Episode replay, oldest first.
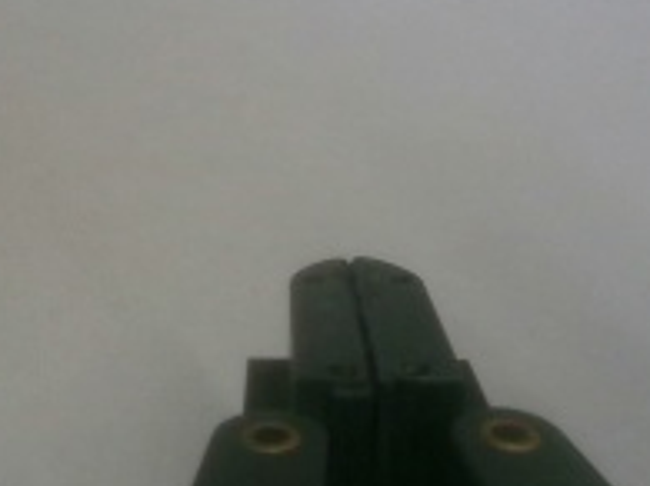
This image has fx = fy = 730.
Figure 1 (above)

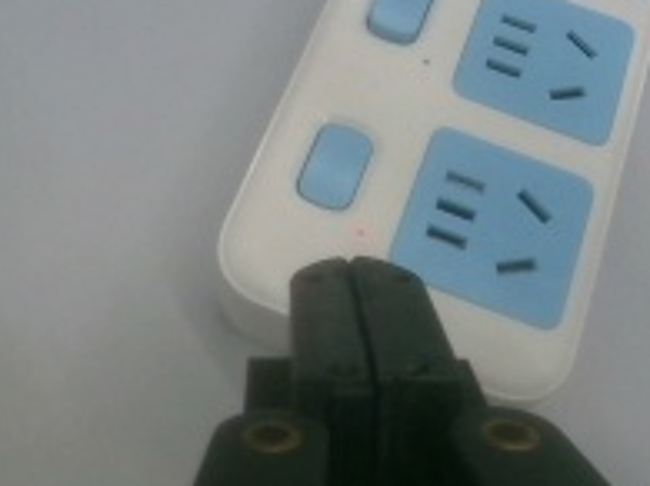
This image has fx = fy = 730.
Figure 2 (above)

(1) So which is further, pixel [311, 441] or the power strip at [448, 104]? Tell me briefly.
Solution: That's the power strip at [448, 104].
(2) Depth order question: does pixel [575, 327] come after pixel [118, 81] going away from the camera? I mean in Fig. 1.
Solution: no
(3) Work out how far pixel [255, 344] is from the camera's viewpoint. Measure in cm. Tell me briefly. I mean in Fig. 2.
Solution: The camera is 15.6 centimeters from pixel [255, 344].
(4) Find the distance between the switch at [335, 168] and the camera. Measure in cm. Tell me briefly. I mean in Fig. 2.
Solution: It's about 14.5 centimeters away.
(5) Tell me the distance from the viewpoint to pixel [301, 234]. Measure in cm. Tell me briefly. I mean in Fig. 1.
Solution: It's 17.5 centimeters away.
